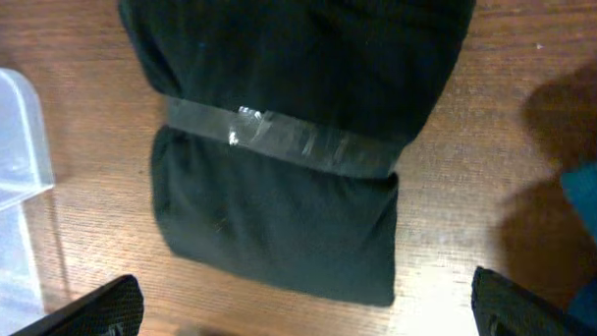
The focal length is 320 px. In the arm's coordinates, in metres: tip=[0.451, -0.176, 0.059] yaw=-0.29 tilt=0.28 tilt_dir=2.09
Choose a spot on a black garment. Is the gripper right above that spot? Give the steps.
Black garment: pixel (338, 63)
Going straight down, the gripper lands at: (312, 237)
Gap right in the picture ≈ 0.009 m
Gap up in the picture ≈ 0.068 m
Picture right, in the arm's axes = (cos(yaw), sin(yaw)) = (cos(-0.29), sin(-0.29)) = (0.958, -0.286)
Picture up, in the arm's axes = (-sin(yaw), cos(yaw)) = (0.286, 0.958)
Move = gap right * picture right + gap up * picture up = 0.009 * (0.958, -0.286) + 0.068 * (0.286, 0.958) = (0.028, 0.063) m
Target = tip + move = (0.451, -0.176) + (0.028, 0.063) = (0.479, -0.113) m
Distance to move = sqrt(0.028^2 + 0.063^2) = 0.069 m
Lined up (within 0.02 m)? 0.069 >= 0.02, so no
